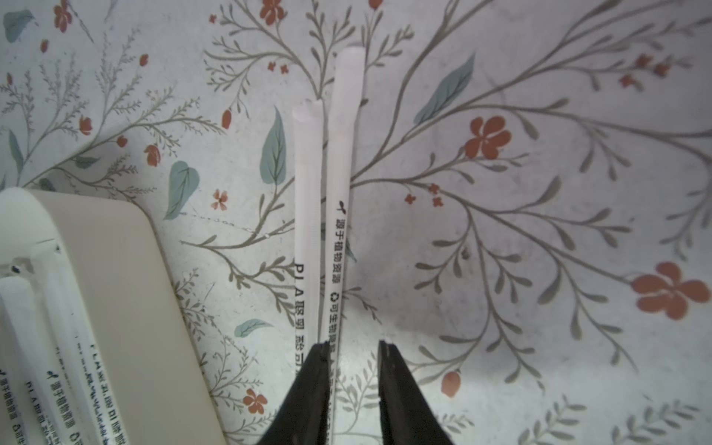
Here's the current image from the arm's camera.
I need to point straight at the loose straw near (339, 230). How much left/right, how much up/down in inches?
left: 0.2 inches; up: 1.3 inches
What is the depth gap between the gripper fingertips and the loose straw near (339, 230), along the approach direction only in inches?
1.4 inches
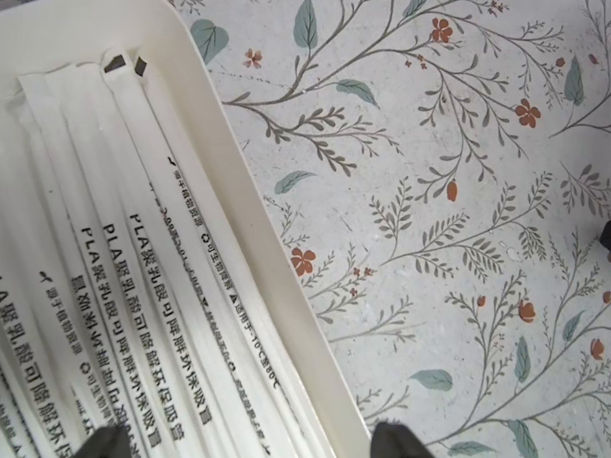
I need to point straight at the storage box near (211, 100). How much left/right, how much up/down in inches?
left: 0.9 inches; up: 1.9 inches
What is the depth gap between the gripper fingertips and the straws near (81, 294), along the approach direction only in inches?
3.1 inches
